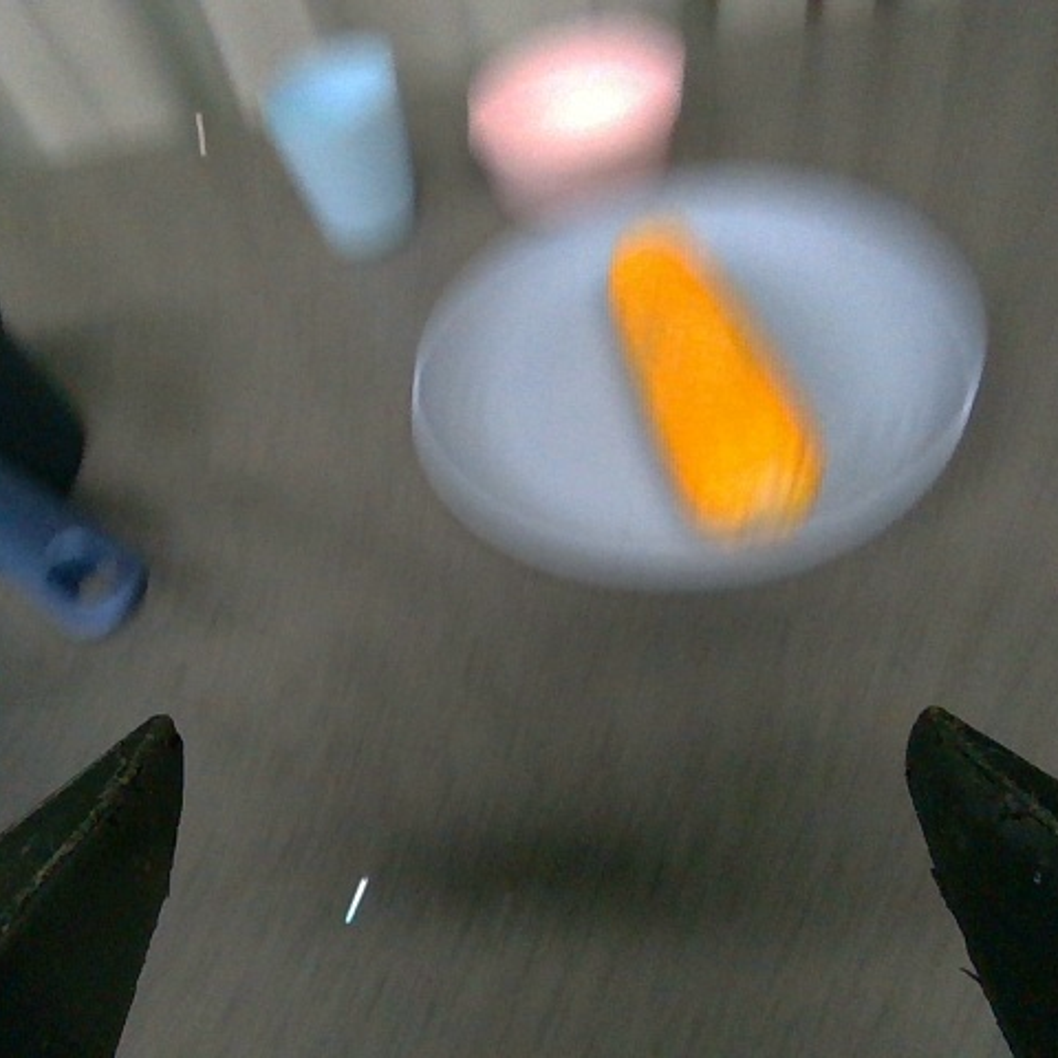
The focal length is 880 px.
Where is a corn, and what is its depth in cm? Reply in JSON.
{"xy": [713, 386], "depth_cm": 31.4}
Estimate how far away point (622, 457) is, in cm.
35.6
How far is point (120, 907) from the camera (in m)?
0.08
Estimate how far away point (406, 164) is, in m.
0.49
